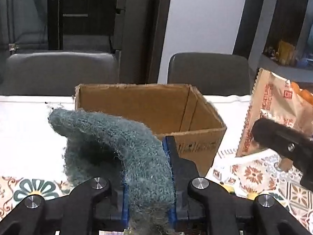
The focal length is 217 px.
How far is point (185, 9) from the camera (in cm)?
137.3
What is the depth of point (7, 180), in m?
0.327
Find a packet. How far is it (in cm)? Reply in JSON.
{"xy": [274, 115], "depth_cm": 13.9}
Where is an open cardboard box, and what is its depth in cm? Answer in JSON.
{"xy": [151, 109], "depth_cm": 43.9}
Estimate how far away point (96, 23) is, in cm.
314.6
